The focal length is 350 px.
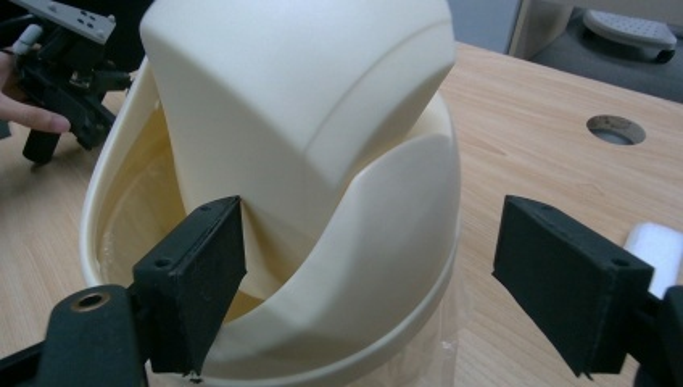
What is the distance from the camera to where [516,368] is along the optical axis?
0.671 ft

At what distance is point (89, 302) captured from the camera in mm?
60

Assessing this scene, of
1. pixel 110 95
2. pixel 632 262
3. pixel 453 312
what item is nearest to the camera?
pixel 632 262

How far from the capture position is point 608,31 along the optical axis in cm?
153.6

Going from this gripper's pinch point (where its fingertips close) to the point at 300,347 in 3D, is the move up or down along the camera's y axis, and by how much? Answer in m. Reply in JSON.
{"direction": "down", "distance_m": 0.034}

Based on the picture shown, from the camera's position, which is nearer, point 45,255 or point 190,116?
point 190,116

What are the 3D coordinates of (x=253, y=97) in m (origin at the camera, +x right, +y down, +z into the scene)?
(-0.025, -0.028, 0.102)

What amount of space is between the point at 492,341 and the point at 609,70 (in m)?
1.75

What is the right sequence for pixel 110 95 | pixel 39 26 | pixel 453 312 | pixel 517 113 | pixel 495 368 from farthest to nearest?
1. pixel 110 95
2. pixel 517 113
3. pixel 39 26
4. pixel 453 312
5. pixel 495 368

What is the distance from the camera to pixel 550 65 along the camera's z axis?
154.0 cm

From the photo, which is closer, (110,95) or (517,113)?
(517,113)

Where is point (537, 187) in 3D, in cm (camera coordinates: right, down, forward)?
(16.9, -0.4, 29.9)

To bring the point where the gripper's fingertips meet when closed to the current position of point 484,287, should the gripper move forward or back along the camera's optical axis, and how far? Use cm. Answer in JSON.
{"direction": "forward", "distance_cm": 12.8}

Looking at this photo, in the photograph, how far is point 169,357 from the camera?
0.220ft

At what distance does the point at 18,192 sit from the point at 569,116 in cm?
57.1

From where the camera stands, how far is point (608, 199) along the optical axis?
0.933 feet

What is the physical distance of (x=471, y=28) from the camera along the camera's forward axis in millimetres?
1521

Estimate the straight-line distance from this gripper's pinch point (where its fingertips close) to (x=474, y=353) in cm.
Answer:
15.4

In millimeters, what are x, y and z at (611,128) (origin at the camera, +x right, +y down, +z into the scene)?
(270, -65, 346)

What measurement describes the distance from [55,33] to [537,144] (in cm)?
44.5

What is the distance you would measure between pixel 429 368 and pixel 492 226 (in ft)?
0.40

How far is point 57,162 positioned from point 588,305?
482mm

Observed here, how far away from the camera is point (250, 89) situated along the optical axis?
102 mm

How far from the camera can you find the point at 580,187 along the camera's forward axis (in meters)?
0.29

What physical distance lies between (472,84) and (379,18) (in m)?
0.36

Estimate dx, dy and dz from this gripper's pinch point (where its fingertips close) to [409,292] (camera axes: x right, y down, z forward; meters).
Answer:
(0.015, 0.027, 0.006)
